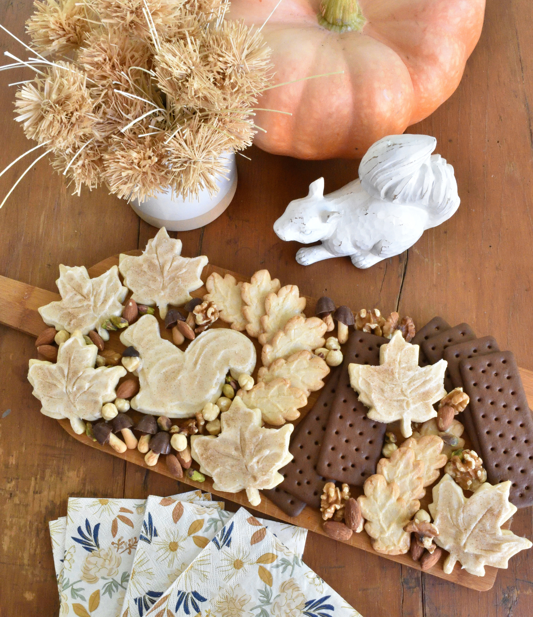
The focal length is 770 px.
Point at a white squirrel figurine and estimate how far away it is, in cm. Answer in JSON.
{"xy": [374, 205], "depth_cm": 58.0}
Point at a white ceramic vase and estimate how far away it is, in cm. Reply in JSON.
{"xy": [190, 207], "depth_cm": 63.3}
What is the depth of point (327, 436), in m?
0.58
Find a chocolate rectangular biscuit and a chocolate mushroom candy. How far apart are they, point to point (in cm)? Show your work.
Chocolate rectangular biscuit: at (352, 421), depth ≈ 58.6 cm
Chocolate mushroom candy: at (344, 322), depth ≈ 61.2 cm
Gap across the image ≈ 7.5 cm
Depth gap = 61.2 − 58.6 = 2.6 cm
Distance = √(gap across the image² + depth gap²) = √(7.5² + 2.6²) = 7.9 cm
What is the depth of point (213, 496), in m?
0.60
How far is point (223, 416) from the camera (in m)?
0.59
